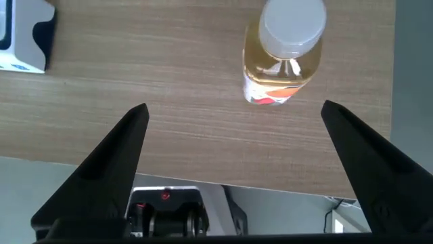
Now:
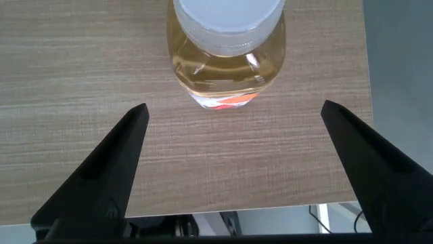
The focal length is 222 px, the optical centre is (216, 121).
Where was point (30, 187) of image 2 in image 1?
hidden
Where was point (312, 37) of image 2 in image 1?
[346, 59]
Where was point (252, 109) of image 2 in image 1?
[287, 109]
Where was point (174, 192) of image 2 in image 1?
[214, 165]
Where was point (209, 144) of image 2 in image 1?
[247, 131]
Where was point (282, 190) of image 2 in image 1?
[302, 179]
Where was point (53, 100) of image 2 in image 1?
[134, 80]
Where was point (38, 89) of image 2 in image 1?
[125, 71]
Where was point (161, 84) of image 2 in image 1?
[217, 79]
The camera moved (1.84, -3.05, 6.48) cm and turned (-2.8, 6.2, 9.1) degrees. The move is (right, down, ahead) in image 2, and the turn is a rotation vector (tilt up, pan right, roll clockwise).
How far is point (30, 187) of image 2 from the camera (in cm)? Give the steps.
Same point in image 1: hidden, so can't triangulate
Depth ~ 25.0 cm
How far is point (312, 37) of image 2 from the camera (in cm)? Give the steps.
Same point in image 1: (346, 59)
Lens distortion: small
With the camera's turn undone = (346, 59) rotated by (2.8, -6.2, -9.1) degrees = (306, 33)
Shift in x = 306 - 312 = -6 px, too small to triangulate
Depth ~ 25.6 cm
